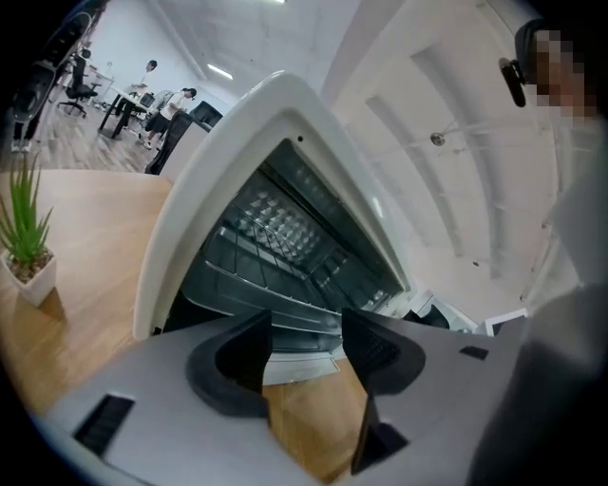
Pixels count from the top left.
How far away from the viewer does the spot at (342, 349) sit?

0.263 metres

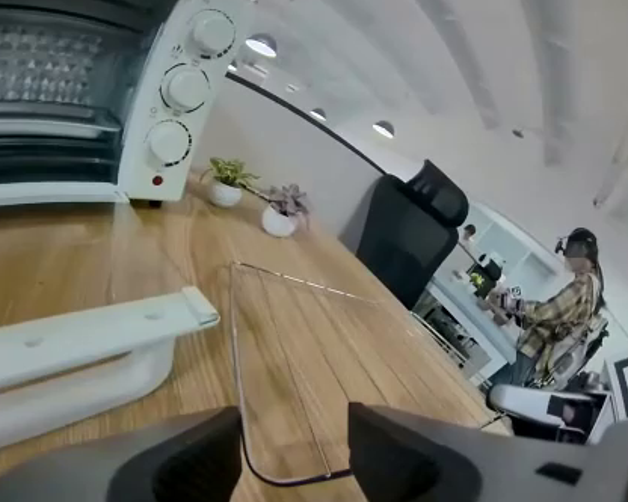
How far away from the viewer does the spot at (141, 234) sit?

0.207 metres

